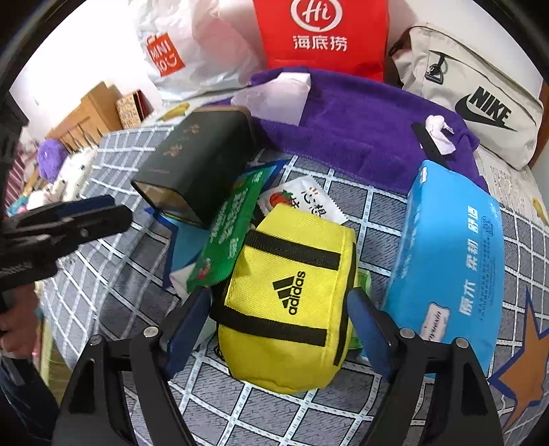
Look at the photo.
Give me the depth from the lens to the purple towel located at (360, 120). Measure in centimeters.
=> 24.4 cm from the camera.
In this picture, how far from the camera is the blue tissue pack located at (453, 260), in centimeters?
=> Around 9.2 cm.
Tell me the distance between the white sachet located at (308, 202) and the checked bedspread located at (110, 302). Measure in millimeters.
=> ~225 mm
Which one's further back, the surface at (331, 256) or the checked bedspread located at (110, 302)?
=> It's the checked bedspread located at (110, 302).
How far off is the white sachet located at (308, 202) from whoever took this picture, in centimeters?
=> The depth is 18.7 cm.
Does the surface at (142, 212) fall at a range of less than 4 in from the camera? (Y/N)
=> N
